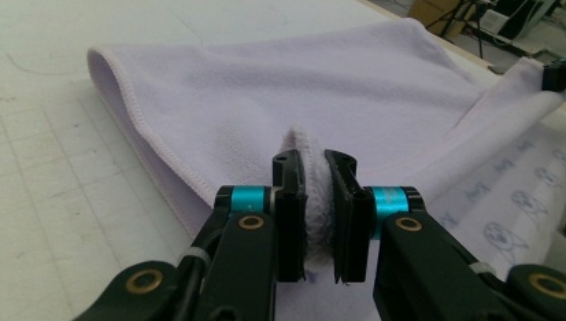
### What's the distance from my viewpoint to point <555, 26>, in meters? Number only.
3.355

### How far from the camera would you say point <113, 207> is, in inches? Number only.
5.7

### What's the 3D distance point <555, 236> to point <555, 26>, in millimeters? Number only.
4560

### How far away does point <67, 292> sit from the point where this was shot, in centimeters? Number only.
11.5

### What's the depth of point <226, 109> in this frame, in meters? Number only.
0.206

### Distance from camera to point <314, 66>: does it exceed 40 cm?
No.

